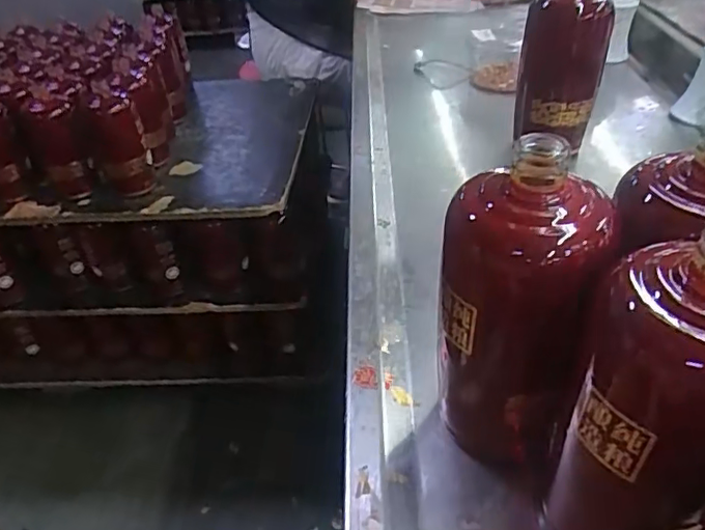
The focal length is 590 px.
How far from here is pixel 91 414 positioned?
4.175 ft

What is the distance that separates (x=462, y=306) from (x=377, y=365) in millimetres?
142

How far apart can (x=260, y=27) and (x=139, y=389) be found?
96.1 centimetres

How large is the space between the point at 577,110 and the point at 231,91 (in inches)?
38.15

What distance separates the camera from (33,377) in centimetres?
125.3

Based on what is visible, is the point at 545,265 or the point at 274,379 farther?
the point at 274,379

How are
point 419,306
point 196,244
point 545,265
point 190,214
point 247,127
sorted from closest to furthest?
point 545,265
point 419,306
point 190,214
point 196,244
point 247,127

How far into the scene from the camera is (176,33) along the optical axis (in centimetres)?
132.0

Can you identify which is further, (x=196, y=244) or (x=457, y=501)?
(x=196, y=244)

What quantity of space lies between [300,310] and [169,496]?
44.3 centimetres

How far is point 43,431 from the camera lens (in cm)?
121.8

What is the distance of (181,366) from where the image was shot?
1.239 meters

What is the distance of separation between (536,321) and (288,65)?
1453 mm

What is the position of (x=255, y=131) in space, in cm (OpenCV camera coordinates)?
(-19.2, -26.5, 116.4)

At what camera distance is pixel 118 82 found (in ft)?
3.252

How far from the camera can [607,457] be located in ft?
0.805

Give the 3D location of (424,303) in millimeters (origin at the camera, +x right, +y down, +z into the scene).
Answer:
(57, 30, 463)

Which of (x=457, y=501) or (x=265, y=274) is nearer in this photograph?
(x=457, y=501)

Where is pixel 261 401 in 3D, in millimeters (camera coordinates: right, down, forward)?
(-190, 287, 1228)

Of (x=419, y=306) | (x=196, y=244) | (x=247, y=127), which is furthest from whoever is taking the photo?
(x=247, y=127)

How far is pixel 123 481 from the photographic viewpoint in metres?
1.158

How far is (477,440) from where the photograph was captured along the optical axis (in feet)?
1.167

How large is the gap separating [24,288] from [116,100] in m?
0.409
